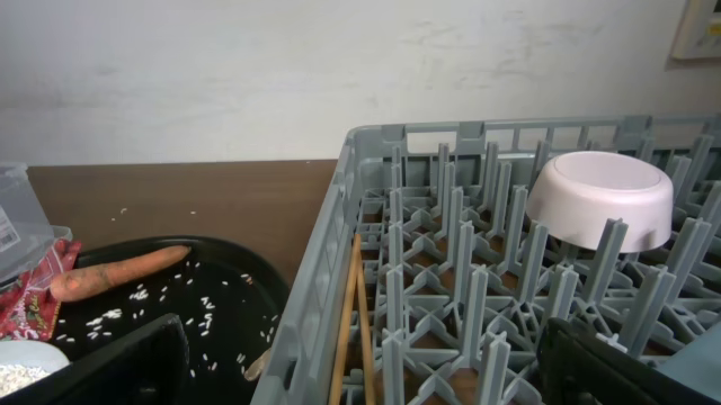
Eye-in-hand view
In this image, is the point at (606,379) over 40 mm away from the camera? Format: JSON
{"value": true}
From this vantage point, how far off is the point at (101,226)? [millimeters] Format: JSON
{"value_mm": 502}
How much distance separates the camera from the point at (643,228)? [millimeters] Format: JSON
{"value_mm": 293}
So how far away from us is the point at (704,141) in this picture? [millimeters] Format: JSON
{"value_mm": 410}
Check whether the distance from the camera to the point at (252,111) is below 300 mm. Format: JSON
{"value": false}
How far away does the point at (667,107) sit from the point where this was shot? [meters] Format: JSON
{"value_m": 0.537}
